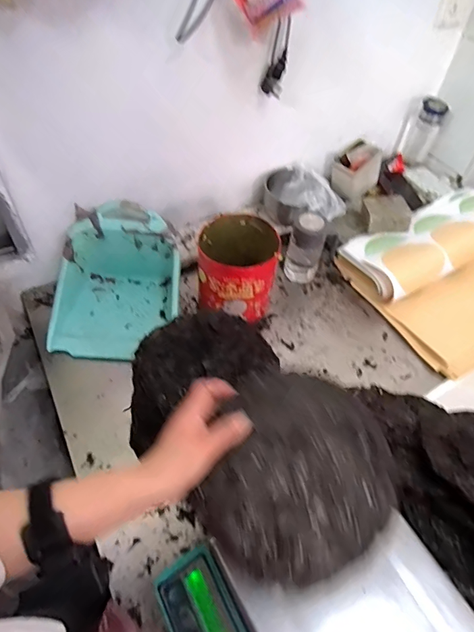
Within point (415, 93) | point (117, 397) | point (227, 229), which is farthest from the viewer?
point (415, 93)

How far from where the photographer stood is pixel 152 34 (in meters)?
0.69

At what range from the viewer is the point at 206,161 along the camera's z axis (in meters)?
0.93

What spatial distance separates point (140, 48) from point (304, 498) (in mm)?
732

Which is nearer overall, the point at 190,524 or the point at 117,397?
the point at 190,524

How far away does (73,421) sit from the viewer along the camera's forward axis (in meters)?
0.74

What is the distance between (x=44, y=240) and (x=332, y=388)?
69.8cm

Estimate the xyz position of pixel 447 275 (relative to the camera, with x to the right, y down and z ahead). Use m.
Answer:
(0.489, -0.093, 0.966)

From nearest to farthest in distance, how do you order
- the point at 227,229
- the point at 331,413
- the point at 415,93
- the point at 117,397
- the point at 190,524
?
the point at 331,413 → the point at 190,524 → the point at 117,397 → the point at 227,229 → the point at 415,93

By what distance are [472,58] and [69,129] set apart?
0.98m

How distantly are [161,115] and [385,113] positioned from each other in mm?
598

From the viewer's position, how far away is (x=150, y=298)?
0.91m

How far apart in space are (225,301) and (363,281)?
1.123ft

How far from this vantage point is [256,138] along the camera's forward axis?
3.062ft

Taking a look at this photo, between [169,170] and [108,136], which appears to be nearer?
[108,136]

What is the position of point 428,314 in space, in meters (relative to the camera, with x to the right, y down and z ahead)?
(0.420, -0.002, 0.912)

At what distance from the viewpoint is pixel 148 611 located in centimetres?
58.9

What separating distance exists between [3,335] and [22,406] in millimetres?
168

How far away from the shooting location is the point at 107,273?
0.91m

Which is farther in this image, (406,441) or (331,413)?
(406,441)

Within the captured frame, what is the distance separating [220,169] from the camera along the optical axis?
95.9 cm

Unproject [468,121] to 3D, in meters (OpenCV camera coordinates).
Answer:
(0.618, -0.519, 1.107)

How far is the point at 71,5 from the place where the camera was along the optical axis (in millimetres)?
589
